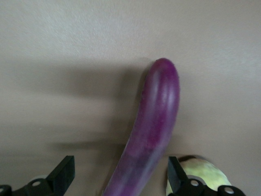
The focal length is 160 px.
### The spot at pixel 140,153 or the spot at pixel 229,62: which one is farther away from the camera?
spot at pixel 229,62

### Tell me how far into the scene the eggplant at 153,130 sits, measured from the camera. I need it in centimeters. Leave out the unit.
14.5

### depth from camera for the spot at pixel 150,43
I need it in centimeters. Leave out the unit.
16.5

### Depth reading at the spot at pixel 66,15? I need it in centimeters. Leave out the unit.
14.3

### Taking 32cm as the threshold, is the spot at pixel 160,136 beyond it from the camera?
no

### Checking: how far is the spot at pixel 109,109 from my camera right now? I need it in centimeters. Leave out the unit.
17.5

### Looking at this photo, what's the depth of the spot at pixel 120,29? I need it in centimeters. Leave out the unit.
15.5

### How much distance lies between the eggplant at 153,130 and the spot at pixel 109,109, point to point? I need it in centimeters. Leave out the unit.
5.6

